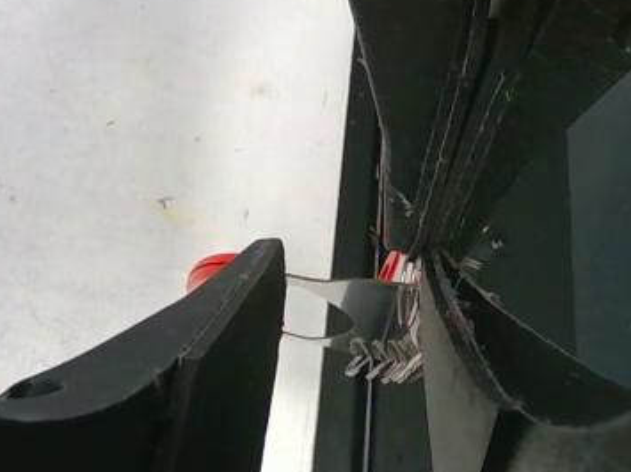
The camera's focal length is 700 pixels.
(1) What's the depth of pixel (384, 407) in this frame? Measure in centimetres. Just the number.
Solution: 42.1
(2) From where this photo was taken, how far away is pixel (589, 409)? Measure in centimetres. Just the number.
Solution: 6.8
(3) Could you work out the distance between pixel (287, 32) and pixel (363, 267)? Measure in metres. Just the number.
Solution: 0.172
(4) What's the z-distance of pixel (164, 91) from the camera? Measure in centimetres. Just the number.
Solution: 45.3
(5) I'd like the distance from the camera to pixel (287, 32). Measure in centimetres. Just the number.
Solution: 48.1
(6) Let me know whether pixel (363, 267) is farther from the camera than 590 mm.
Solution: no
